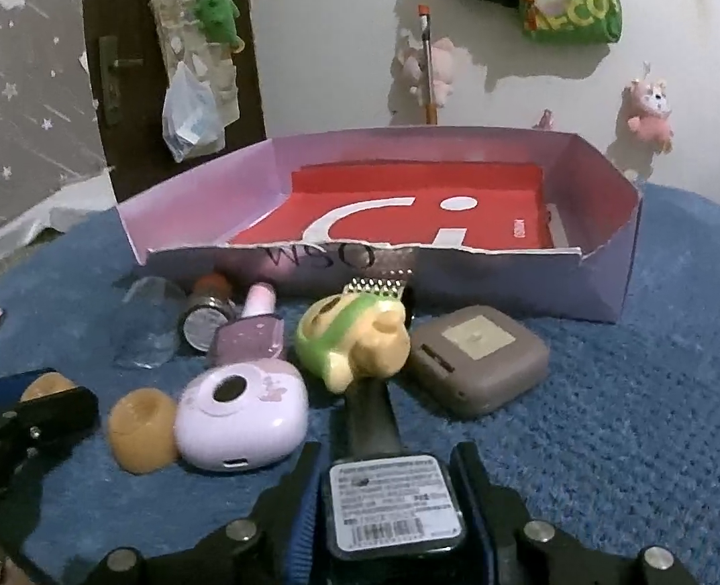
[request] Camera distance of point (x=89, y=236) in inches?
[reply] 19.6
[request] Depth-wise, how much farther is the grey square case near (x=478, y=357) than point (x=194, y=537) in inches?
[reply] 1.4
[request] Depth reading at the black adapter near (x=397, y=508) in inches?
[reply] 3.3
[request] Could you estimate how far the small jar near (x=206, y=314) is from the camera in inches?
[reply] 7.6
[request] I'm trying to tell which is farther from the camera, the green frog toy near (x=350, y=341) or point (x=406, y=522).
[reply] green frog toy near (x=350, y=341)
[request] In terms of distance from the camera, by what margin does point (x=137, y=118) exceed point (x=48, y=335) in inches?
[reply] 27.3
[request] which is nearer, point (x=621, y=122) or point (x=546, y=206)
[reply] point (x=546, y=206)
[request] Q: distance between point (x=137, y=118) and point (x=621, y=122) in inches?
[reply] 58.7
